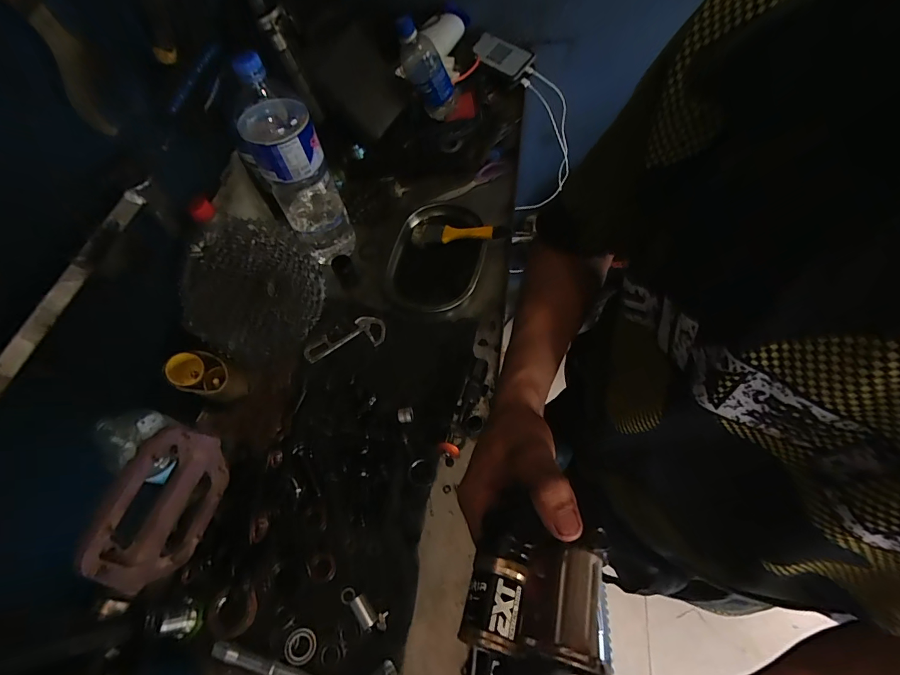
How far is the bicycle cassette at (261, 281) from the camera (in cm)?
56.3
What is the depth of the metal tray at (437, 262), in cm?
66.7
